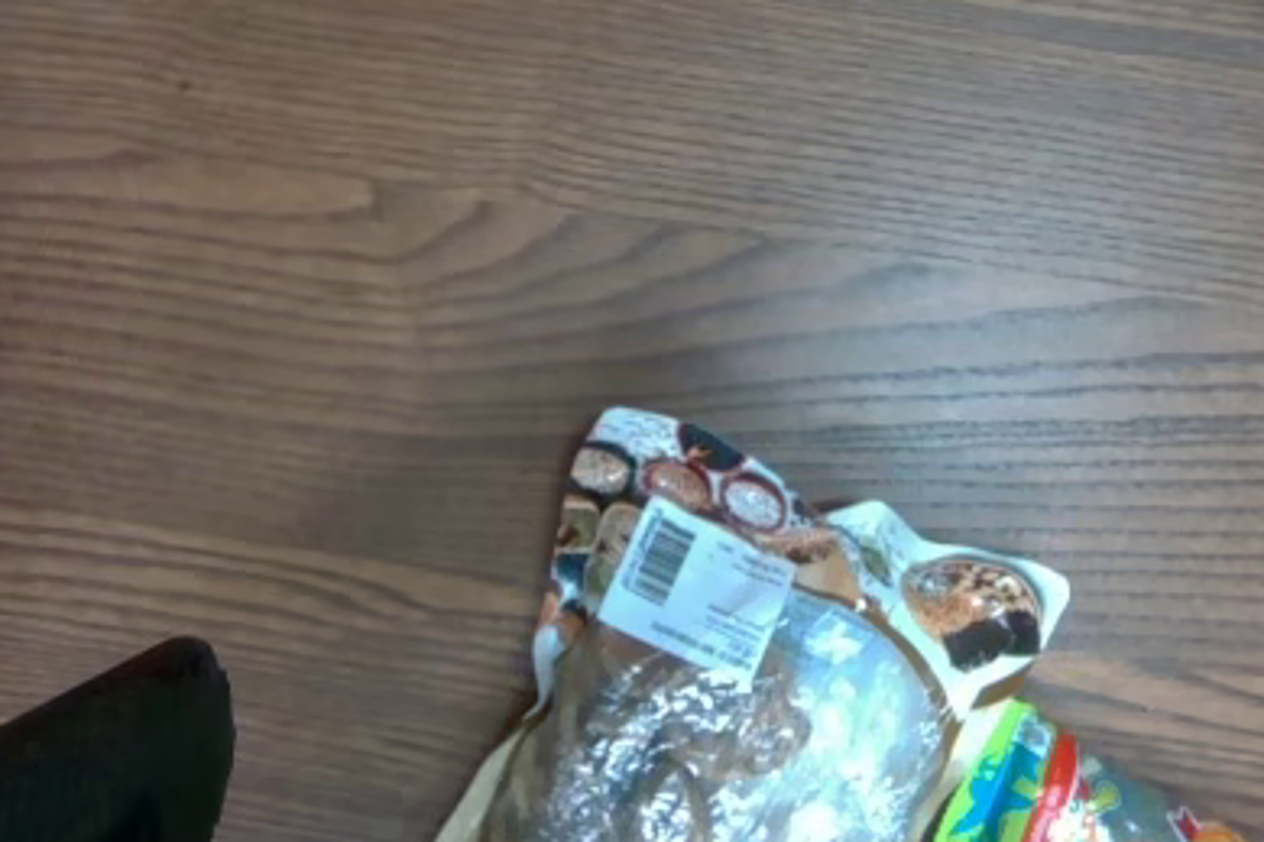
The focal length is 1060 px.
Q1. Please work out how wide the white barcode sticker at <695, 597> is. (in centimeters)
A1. I'd put it at 4.8 cm.

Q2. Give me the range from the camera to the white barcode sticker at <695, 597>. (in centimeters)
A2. Somewhere near 30.5 cm.

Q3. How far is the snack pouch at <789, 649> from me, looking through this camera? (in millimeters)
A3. I'd estimate 303 mm.

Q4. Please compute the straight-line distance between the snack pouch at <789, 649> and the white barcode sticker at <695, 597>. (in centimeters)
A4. Close to 3.1 cm.

